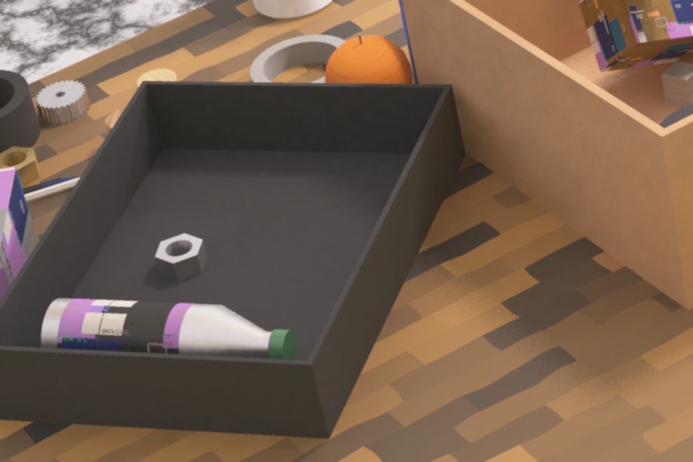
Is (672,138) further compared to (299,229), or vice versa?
(299,229)

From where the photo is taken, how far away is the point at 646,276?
241.1 centimetres

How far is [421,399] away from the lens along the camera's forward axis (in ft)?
7.676

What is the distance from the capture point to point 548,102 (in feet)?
7.967

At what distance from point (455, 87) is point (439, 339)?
28.2 cm

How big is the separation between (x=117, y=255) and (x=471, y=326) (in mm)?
360

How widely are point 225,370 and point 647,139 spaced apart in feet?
1.246

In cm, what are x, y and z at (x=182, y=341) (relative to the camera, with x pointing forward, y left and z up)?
(236.5, 13.3, -8.9)

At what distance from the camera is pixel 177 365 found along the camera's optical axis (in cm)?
232.3

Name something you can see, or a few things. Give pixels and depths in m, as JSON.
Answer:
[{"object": "bottle", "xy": [160, 329], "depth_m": 2.375}, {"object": "nut", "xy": [22, 163], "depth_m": 2.711}]

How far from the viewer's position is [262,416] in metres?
2.328

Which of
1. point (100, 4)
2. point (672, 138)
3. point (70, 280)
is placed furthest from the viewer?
point (100, 4)

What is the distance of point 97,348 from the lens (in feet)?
7.849

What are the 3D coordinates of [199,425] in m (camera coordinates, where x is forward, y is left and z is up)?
(2.356, 0.119, -0.157)

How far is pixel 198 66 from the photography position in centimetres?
283.7

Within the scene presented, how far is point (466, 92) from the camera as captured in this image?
2.565m

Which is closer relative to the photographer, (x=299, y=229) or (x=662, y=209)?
(x=662, y=209)

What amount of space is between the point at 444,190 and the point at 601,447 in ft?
1.296
